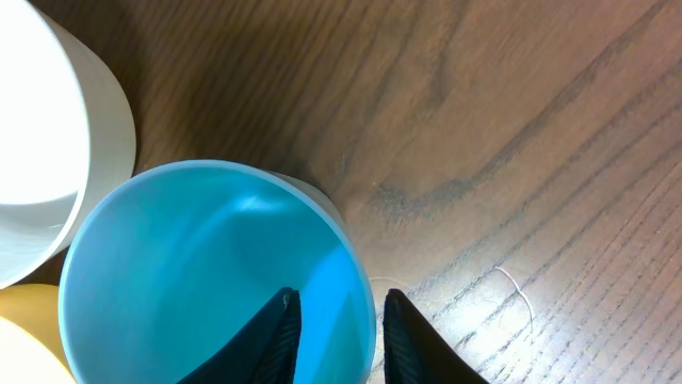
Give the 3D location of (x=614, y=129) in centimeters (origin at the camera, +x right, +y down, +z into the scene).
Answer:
(12.1, -2.7, 15.0)

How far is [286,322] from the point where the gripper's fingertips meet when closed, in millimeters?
20

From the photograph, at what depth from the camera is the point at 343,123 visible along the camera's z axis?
15.7cm

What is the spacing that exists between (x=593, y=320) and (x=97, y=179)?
0.220 m

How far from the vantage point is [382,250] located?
16.1 cm

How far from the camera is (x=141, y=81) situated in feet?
0.526

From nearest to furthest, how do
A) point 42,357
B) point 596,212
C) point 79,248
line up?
point 79,248
point 42,357
point 596,212

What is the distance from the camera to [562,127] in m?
0.151

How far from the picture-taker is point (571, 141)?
0.497 feet

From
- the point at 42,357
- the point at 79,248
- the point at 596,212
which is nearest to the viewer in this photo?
the point at 79,248

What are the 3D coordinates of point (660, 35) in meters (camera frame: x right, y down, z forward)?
(0.136, -0.065, 0.145)

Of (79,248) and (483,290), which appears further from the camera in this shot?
(483,290)

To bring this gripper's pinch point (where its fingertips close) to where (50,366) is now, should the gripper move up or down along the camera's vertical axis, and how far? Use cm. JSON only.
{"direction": "down", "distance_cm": 3.3}

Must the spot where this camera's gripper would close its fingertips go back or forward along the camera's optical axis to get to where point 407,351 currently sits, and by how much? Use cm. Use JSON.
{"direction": "back", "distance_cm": 2.7}

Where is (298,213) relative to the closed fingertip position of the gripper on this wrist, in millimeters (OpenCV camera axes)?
(-18, -24, 67)

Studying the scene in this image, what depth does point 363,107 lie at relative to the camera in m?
0.155

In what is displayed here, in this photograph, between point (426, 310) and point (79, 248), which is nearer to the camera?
point (79, 248)

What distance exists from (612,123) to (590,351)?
106 millimetres

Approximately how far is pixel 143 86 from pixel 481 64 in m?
0.154

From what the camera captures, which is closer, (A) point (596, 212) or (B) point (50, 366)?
(B) point (50, 366)

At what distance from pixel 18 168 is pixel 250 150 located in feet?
0.380

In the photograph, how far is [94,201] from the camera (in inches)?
5.06

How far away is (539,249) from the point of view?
6.18 inches

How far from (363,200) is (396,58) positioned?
6.5 centimetres

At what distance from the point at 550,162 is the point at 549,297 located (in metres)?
0.062

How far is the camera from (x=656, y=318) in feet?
0.516

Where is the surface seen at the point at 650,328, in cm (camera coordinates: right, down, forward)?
(14.4, 6.3, 15.8)
